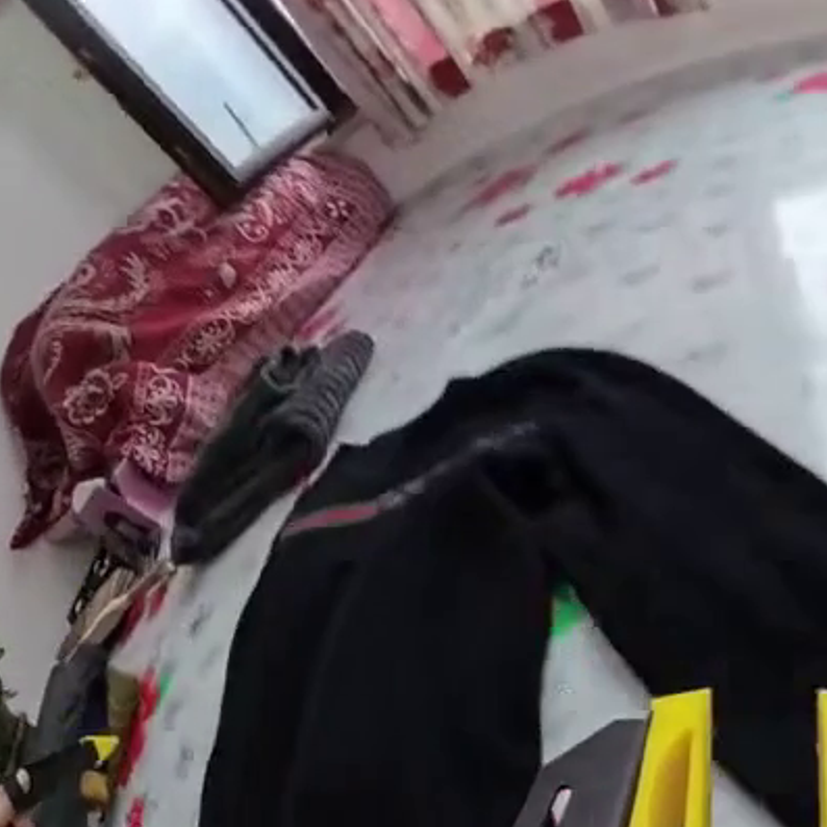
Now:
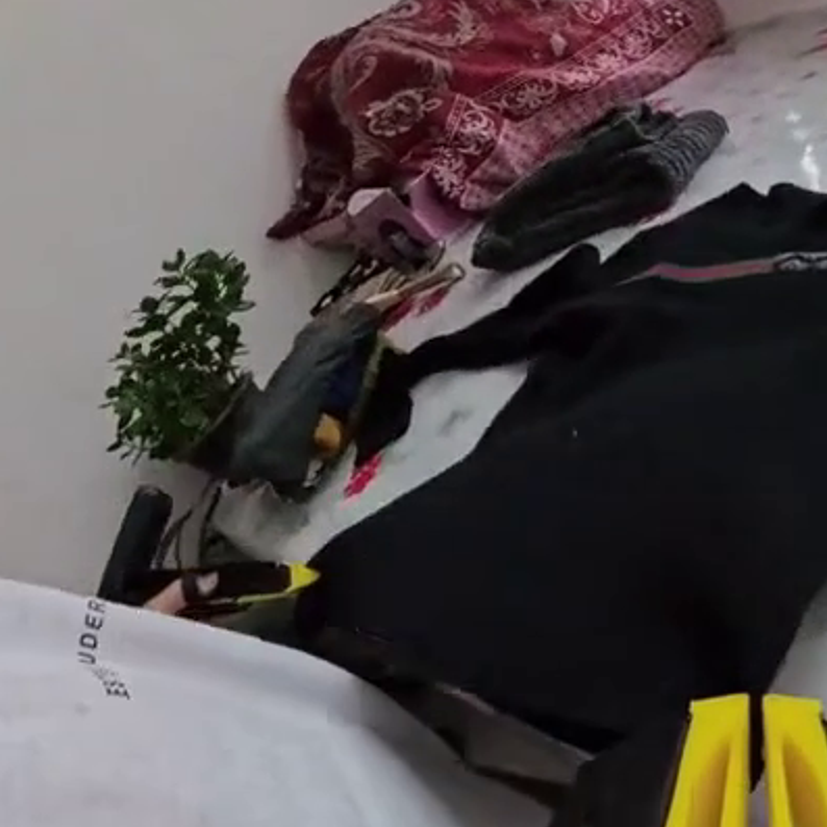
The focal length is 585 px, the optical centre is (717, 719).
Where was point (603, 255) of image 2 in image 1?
[274, 530]
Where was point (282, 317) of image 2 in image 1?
[43, 635]
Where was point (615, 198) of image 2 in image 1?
[274, 465]
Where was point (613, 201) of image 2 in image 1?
[273, 468]
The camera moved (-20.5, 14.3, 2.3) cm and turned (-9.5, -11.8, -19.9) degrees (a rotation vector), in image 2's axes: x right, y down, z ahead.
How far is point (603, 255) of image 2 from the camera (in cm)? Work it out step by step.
In image 1: (274, 530)
Lens distortion: too large to triangulate
Depth by eye ≈ 78.4 cm
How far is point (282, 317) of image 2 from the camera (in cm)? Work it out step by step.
In image 1: (43, 635)
Lens distortion: too large to triangulate
Depth by eye ≈ 124.5 cm
